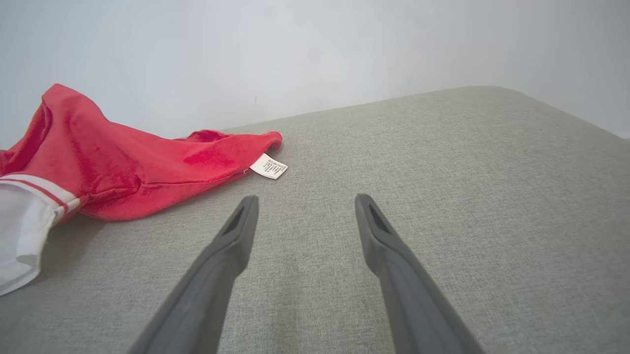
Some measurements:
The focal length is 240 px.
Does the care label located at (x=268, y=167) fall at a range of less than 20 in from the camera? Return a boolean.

True

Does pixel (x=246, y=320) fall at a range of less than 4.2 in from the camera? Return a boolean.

False

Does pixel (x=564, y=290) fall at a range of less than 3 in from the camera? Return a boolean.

False

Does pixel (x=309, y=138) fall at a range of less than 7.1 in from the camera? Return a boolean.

False

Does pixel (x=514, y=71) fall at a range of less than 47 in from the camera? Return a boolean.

True

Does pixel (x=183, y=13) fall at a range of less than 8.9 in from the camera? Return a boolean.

False

